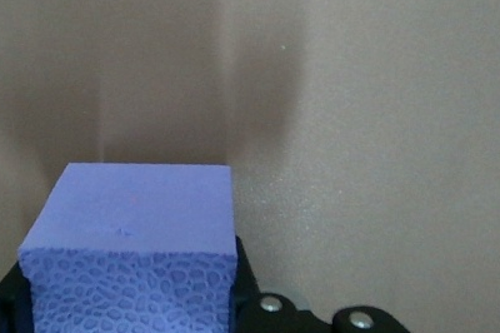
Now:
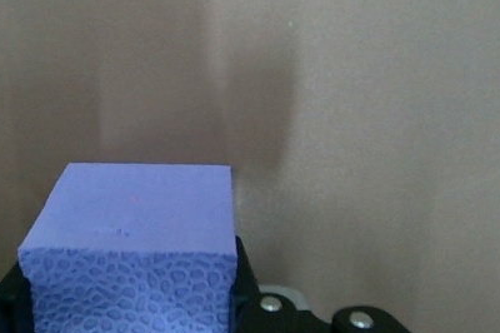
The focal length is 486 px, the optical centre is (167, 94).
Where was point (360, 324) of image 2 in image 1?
on the gripper
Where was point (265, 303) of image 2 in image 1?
on the gripper
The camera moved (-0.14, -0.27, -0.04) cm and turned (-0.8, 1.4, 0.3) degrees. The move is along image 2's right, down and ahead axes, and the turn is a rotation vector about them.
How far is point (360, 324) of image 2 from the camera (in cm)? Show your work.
Match in image 1: it moves with the camera, so can't triangulate
Depth by eye ≈ 10.5 cm
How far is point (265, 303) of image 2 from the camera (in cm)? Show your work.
Match in image 1: it moves with the camera, so can't triangulate
Depth by eye ≈ 11.5 cm
